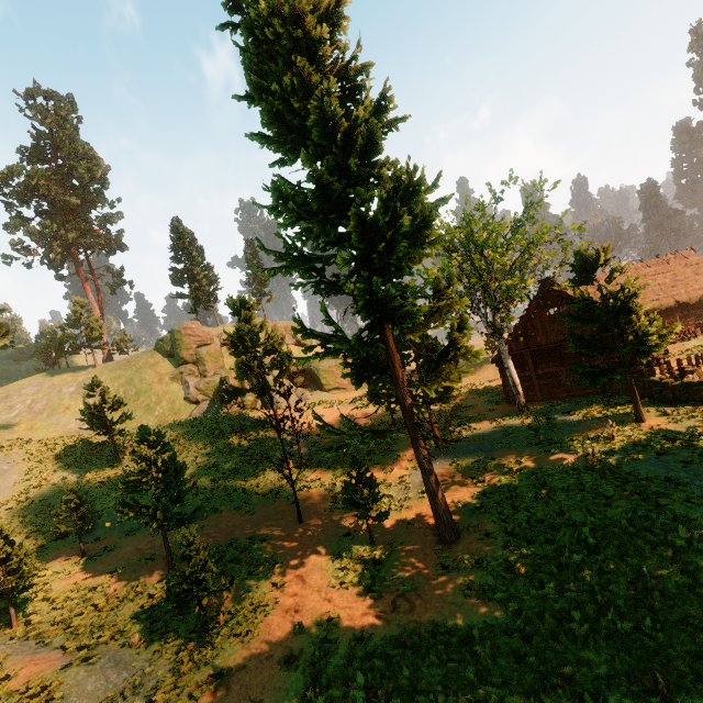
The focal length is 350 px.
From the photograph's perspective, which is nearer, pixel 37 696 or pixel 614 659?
pixel 614 659

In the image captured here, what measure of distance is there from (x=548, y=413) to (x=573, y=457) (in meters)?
6.31

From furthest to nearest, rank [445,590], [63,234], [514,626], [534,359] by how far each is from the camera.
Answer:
[63,234] > [534,359] > [445,590] > [514,626]

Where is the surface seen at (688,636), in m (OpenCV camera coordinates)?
(7.36, 6.23, 7.68)

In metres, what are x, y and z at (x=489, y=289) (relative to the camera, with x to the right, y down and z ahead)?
(8.10, -3.65, 20.66)

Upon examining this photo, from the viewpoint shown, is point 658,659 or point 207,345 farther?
point 207,345

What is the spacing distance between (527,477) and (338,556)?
874 centimetres

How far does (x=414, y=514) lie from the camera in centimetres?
1585

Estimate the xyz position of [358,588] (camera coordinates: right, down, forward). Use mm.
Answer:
(252, 8339, 12383)

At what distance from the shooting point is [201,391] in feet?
122

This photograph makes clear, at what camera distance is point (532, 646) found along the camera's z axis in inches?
344

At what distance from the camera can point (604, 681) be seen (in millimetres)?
7461

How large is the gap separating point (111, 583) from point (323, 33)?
2196 centimetres

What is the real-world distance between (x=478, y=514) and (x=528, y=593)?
158 inches

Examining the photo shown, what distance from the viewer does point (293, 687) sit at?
9.30 metres

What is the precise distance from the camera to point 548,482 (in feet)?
47.3

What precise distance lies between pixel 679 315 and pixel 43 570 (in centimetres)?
5032

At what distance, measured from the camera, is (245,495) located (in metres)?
20.6

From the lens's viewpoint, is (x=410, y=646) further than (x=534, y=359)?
No

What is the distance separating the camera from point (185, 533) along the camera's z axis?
11281 mm

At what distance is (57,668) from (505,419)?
22.5 meters

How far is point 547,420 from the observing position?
795 inches

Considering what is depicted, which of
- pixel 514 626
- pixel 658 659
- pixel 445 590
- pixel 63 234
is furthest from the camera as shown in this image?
pixel 63 234
